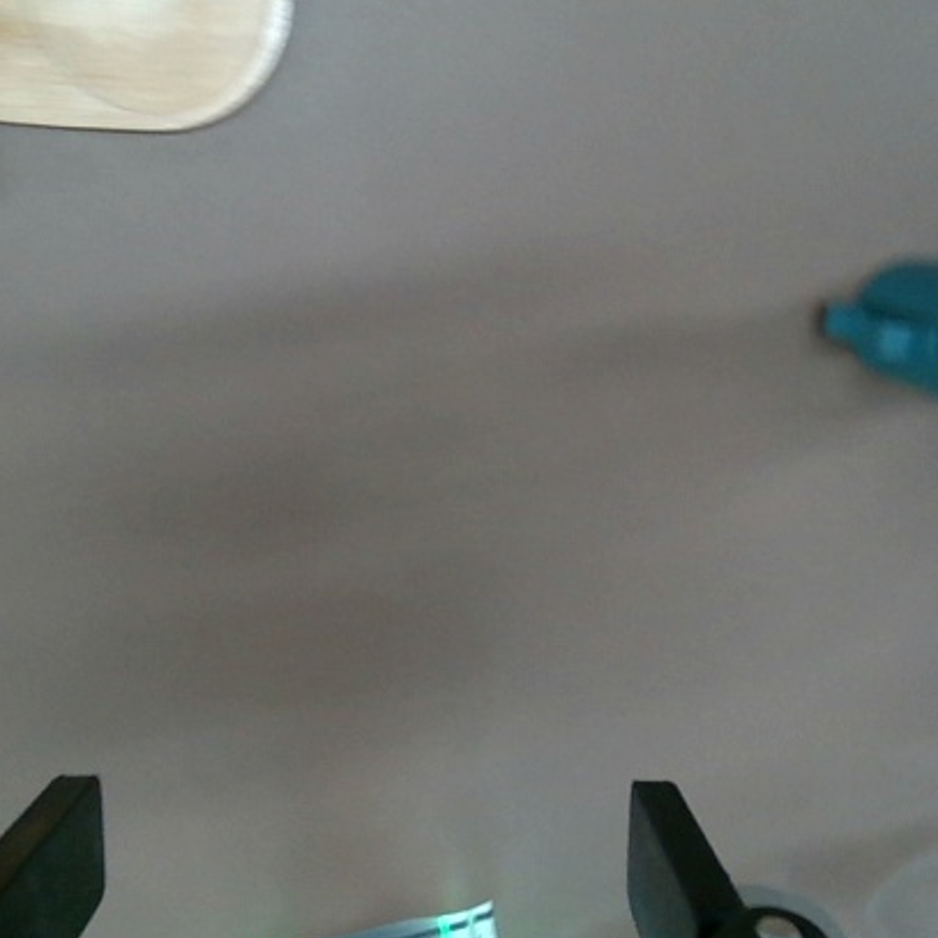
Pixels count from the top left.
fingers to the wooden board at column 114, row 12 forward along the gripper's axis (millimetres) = 297
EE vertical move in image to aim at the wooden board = up
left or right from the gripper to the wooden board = left
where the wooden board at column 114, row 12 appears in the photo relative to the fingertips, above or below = above
